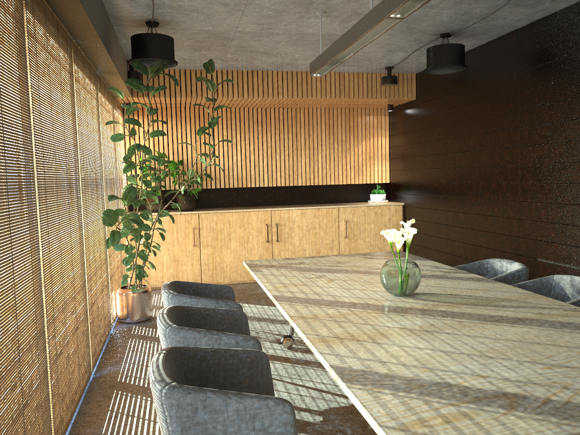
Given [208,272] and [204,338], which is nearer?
[204,338]

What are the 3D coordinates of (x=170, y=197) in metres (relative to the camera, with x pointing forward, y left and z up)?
(9.07, 2.16, 0.35)

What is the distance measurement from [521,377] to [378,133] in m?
7.89

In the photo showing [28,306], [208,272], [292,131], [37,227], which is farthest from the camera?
[292,131]

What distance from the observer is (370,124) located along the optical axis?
9.60 meters

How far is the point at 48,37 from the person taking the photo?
141 inches

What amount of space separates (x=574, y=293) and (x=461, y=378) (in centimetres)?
244

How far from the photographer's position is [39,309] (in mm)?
3050

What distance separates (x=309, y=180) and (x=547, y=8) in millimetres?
4977

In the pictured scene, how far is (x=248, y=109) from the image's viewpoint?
9.27 meters

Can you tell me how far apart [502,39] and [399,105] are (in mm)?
3013

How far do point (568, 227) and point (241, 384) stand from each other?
4.20m

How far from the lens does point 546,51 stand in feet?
18.2

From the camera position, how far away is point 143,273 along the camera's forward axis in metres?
6.40

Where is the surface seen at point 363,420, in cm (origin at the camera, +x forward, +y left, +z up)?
(370, -54, -150)

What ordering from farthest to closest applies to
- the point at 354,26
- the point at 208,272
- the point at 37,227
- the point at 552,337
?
the point at 208,272
the point at 354,26
the point at 37,227
the point at 552,337

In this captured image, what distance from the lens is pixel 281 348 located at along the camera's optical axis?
5305 mm

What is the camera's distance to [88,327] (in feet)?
15.0

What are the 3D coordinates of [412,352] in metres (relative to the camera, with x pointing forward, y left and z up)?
(2.48, -0.60, -0.66)

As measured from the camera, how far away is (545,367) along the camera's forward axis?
87.9 inches

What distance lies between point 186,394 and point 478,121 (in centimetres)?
593

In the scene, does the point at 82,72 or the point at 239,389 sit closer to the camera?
the point at 239,389

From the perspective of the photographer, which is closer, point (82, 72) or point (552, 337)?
point (552, 337)
